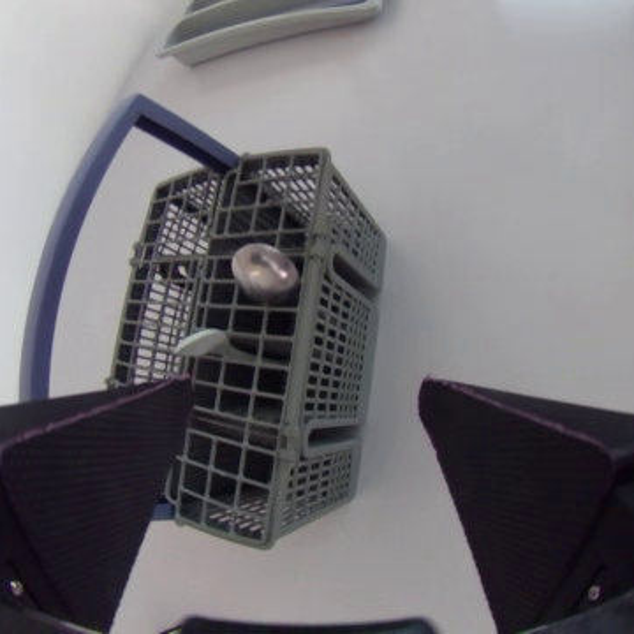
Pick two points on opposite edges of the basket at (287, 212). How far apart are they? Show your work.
Real size ≈ 18.0 cm
Opposite edges: (120, 322), (373, 361)
Size in pixels = sqrt((373 - 120)^2 + (361 - 322)^2) = 256 px
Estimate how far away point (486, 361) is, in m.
0.253
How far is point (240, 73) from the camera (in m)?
0.483
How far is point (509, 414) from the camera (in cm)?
6.3
